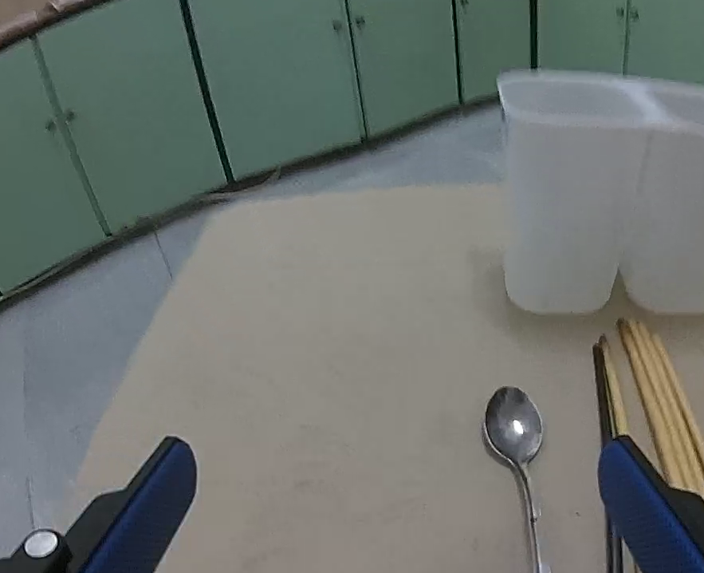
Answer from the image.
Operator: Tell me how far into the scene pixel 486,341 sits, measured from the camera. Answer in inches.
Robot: about 9.5 in
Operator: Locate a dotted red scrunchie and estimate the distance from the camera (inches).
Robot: no dotted red scrunchie in this image
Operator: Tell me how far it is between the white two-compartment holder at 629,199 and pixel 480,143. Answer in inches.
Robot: about 61.1 in
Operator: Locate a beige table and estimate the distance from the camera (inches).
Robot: 332,391, 9.2 in
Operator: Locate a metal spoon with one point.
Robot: 525,501
